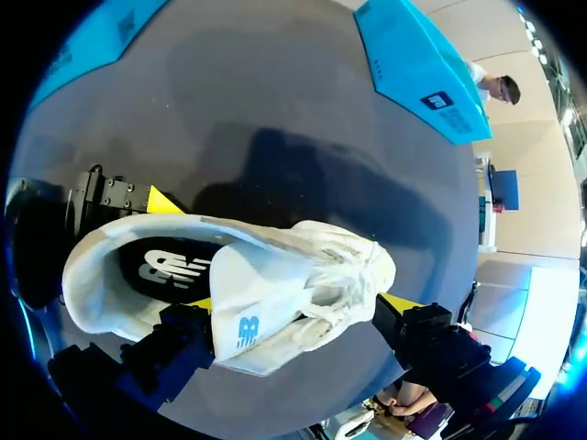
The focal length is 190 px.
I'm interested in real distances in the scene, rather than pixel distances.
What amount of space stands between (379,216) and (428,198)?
6.41 inches

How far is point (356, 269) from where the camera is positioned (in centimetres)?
13.4

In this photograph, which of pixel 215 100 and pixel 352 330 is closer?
pixel 215 100

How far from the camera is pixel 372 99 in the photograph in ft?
0.83

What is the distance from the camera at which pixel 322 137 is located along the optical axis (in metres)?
0.21

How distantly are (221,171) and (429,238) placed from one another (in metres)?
0.38

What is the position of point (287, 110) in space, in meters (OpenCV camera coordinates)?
(-0.022, -0.132, 0.193)

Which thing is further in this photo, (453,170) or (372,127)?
(453,170)

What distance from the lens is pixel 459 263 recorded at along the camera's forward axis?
448 millimetres

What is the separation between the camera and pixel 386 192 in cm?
26.8

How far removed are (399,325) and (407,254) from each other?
0.877ft

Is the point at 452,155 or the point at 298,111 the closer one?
the point at 298,111

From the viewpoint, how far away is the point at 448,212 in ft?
1.26

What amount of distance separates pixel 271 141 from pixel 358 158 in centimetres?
11.9

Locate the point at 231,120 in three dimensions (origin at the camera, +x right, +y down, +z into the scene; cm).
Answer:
(-7.7, -10.8, 16.7)

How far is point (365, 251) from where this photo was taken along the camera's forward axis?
16.8 centimetres

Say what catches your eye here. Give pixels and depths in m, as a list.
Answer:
- dark insole (175, 269): 0.119 m

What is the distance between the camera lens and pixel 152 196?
0.10 metres
